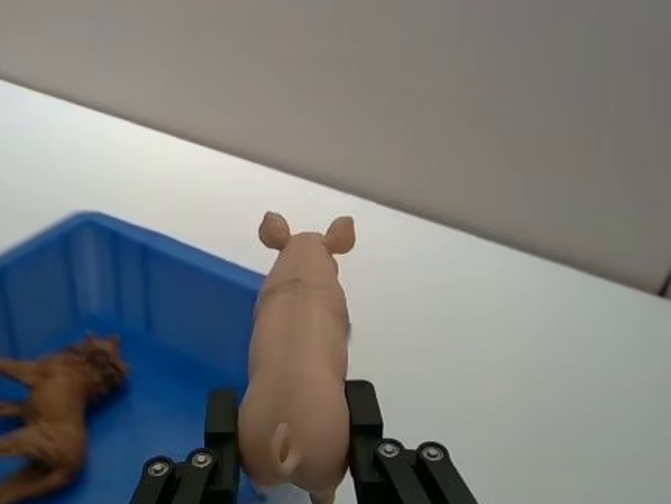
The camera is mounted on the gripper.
Q1. what is distance of the spot at pixel (536, 262) to the camera
No need to be exact.
A1. 518 millimetres

Q2. Check which of the spot at pixel (247, 408) and the spot at pixel (481, 383) is farther from the camera.
A2. the spot at pixel (481, 383)

Q3. Is the spot at pixel (378, 141) in excess of 200 millimetres from the lens?
A3. yes

Q4. closer to camera: the spot at pixel (35, 354) or the spot at pixel (596, 63)?
A4. the spot at pixel (35, 354)

Q5. Determine whether the spot at pixel (629, 370) is located at a distance greater than 200 millimetres from the camera.
A5. yes

Q6. What's the 3D distance the spot at pixel (378, 141) to the spot at pixel (35, 354)? No need to be exact.
A6. 337 millimetres

